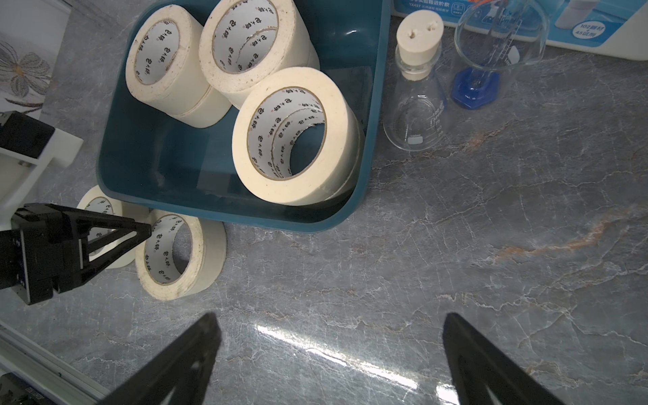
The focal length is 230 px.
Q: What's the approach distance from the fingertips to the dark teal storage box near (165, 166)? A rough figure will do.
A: 271 mm
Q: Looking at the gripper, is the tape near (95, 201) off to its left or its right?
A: left
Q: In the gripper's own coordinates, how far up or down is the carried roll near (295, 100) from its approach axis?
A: up 67 mm
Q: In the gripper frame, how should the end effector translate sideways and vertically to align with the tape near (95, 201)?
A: left 361 mm and down 75 mm
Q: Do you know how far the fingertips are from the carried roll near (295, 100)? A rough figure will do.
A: 194 mm
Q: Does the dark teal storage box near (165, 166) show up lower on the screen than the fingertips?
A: no
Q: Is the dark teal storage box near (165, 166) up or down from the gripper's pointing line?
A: down
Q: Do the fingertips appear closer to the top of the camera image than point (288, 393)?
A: yes
